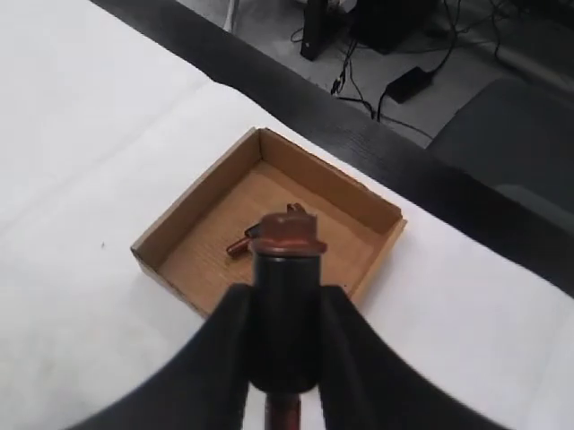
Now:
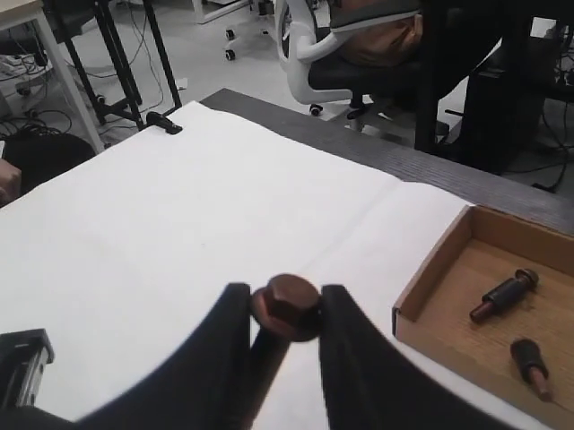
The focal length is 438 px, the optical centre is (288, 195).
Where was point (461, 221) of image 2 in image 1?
[242, 146]
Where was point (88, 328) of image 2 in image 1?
out of view
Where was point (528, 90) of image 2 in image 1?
out of view
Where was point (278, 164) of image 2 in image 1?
[68, 39]
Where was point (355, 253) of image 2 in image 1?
[130, 169]
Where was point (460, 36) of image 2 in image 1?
out of view
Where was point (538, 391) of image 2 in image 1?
hidden
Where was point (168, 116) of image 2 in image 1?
out of view
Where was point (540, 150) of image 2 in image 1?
[432, 30]
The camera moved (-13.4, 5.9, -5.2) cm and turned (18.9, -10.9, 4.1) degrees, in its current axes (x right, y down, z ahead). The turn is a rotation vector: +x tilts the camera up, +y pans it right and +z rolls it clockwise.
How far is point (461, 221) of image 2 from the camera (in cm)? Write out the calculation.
In image 1: (242, 146)
Lens distortion: small
With the camera's turn undone = (242, 146) rotated by (-18.9, 10.9, -4.1) degrees = (328, 293)
Shift in x = 328 - 461 = -133 px
Pixels from centre = 328 - 288 = 40 px
Depth = (focal length * move right - pixels from centre * move ahead) / shift = (438 * (-13.4) - 40 * (-5.2)) / (-133) = (-5869.2 - (-208)) / (-133) = -5661.2 / (-133) = 42.6 cm
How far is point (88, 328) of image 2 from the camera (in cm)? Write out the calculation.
In image 1: out of view, so can't triangulate
Depth ~ 42.8 cm
